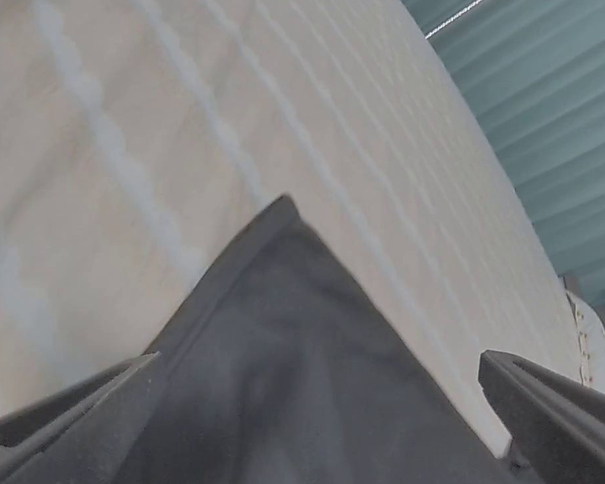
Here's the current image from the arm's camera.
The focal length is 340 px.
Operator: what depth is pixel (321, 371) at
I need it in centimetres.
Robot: 21 centimetres
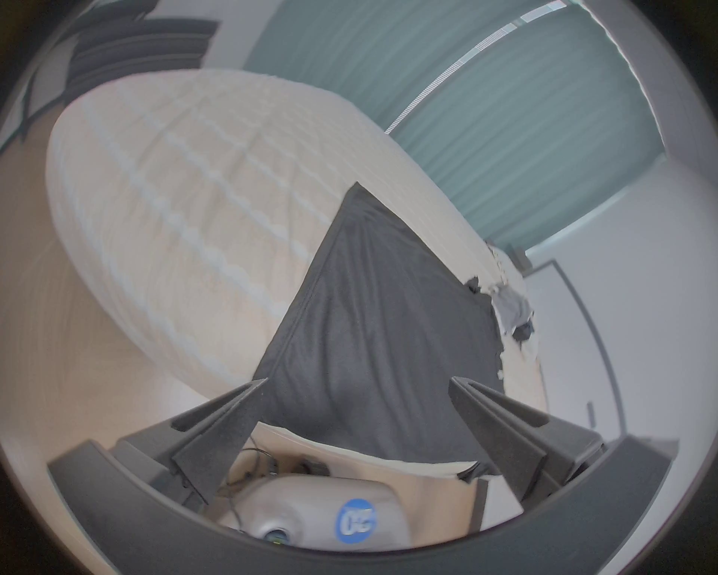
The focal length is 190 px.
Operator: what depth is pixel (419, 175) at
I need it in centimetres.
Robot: 93 centimetres
